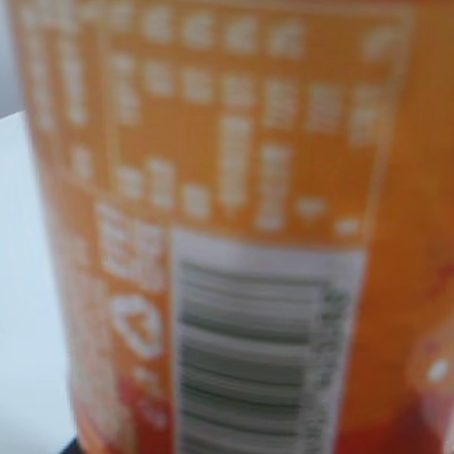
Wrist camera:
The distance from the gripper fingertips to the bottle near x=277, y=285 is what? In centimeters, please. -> 7.6 cm.
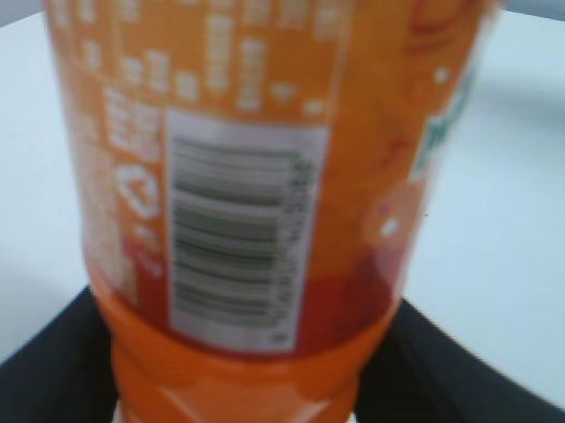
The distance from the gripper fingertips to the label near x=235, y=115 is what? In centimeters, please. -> 7.9 cm.
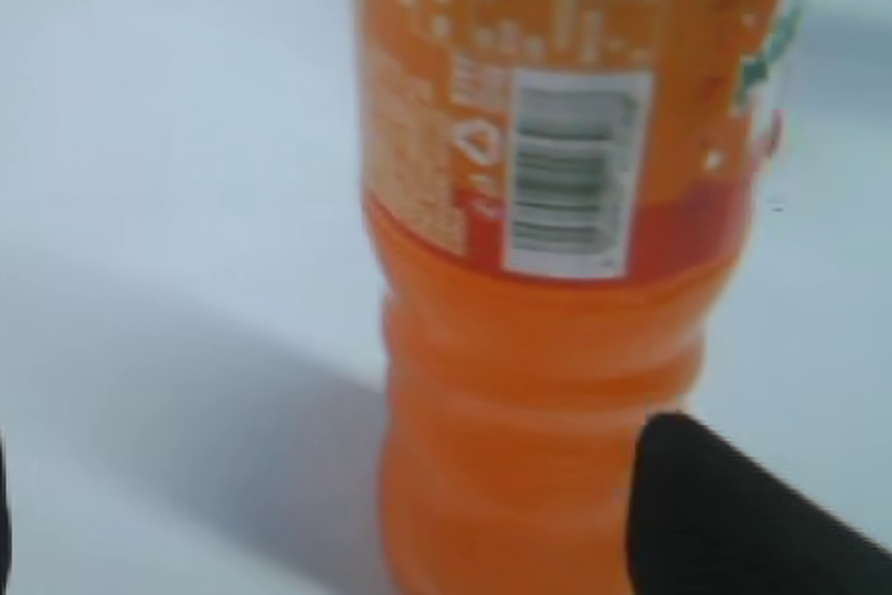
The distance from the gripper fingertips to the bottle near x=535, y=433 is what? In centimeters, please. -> 5.8 cm.
